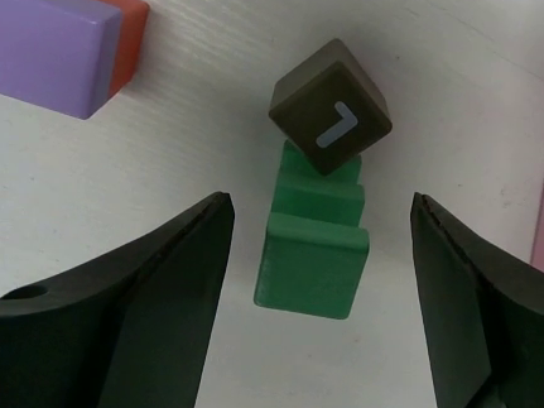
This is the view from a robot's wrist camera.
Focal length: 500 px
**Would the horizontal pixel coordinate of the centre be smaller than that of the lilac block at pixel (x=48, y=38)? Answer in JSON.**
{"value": "no"}

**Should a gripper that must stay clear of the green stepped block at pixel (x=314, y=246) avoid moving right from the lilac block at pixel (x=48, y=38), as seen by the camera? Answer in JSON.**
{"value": "yes"}

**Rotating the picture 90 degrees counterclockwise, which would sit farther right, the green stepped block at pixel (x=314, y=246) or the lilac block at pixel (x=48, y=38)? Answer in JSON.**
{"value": "the green stepped block"}

